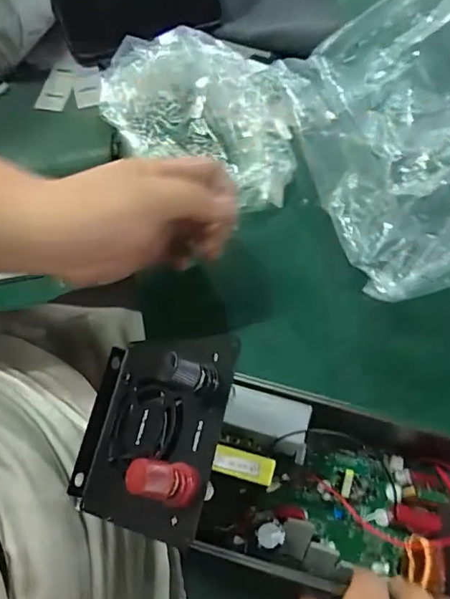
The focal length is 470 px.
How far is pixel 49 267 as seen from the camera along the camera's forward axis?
29.4 centimetres

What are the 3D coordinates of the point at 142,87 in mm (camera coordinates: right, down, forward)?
(-72, -180, 455)

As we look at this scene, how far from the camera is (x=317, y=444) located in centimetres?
30.5

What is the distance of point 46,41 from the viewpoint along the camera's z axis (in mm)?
464

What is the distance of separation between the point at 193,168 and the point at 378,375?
194mm

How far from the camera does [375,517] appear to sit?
0.286 m

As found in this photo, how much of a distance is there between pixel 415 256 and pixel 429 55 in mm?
210

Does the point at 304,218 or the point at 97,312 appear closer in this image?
the point at 304,218

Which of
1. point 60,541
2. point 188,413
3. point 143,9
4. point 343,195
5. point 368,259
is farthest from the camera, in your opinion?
point 143,9

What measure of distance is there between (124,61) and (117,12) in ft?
0.257

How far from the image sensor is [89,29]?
0.495 metres

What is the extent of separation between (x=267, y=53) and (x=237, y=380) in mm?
343

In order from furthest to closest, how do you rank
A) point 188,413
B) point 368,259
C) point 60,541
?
point 368,259
point 60,541
point 188,413

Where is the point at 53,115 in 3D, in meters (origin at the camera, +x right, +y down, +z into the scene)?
(-0.151, -0.156, 0.452)

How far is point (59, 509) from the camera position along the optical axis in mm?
288

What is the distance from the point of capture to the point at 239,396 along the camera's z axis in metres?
0.275

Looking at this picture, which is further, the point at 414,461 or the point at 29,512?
the point at 414,461

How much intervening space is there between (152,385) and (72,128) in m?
0.305

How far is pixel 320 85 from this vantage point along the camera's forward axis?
427mm

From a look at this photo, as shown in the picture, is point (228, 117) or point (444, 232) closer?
point (444, 232)

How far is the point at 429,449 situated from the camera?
0.294 m

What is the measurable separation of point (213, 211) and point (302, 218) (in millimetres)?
128

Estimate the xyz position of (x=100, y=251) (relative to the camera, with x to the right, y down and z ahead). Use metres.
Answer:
(-0.074, -0.025, 0.292)
